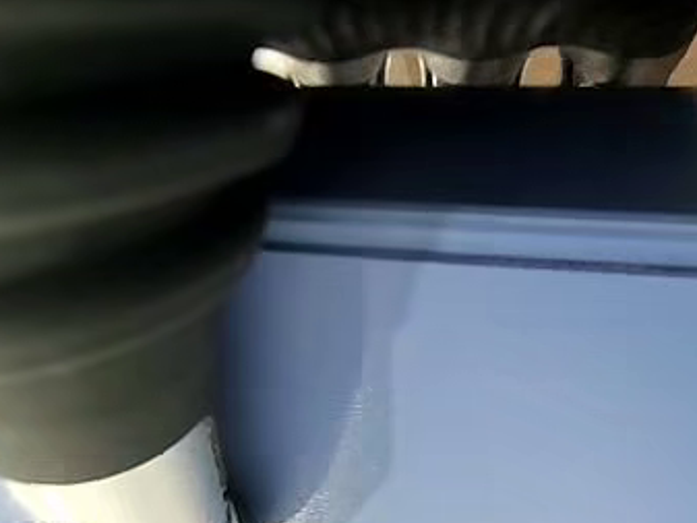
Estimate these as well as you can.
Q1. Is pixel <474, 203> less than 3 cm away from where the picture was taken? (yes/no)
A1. no

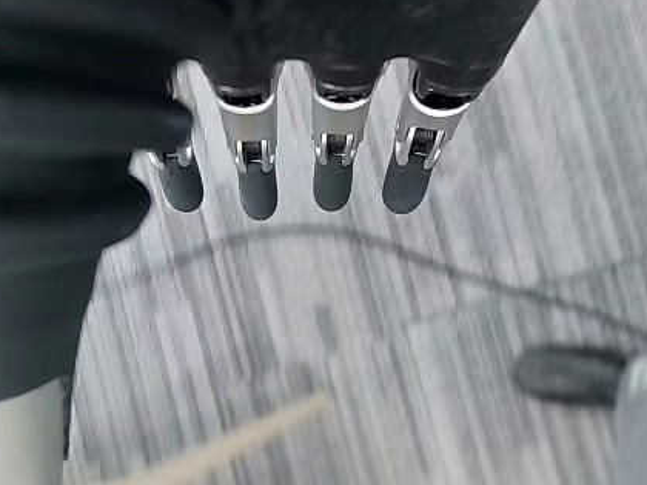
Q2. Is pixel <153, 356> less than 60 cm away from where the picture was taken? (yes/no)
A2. no

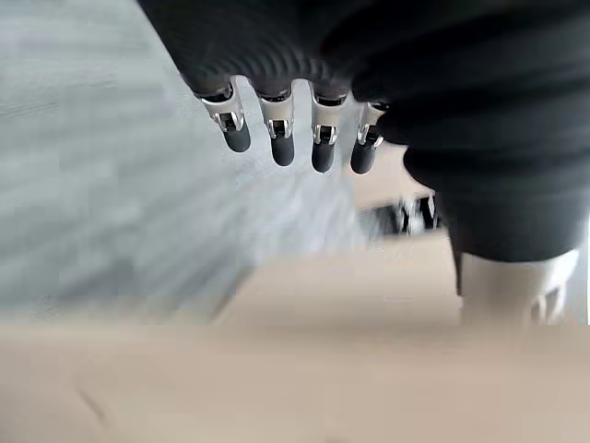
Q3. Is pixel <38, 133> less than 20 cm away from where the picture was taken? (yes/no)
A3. no

